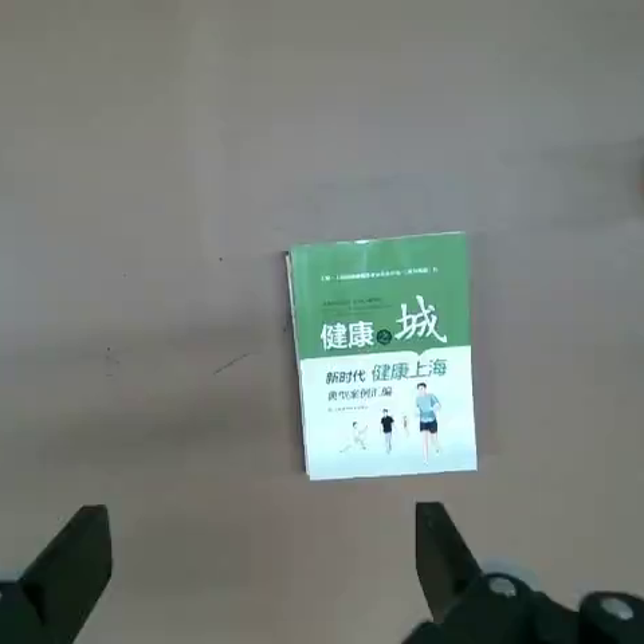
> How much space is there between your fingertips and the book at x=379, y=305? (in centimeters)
37.6cm
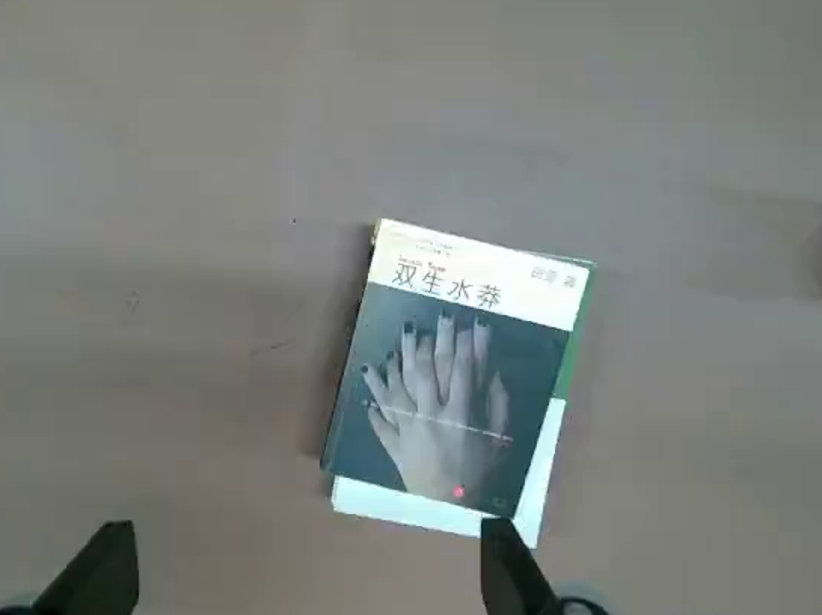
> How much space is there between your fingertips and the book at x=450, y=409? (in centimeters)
32.8cm
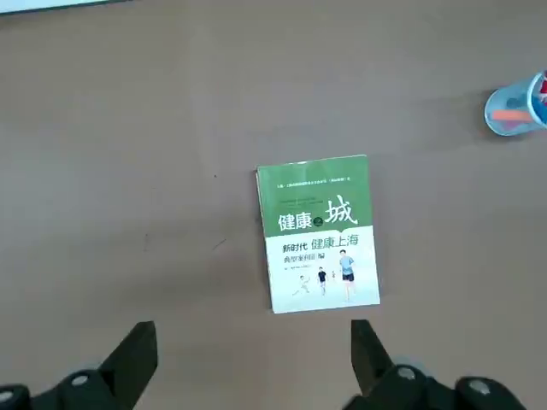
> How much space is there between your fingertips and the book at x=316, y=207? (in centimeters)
38.0cm
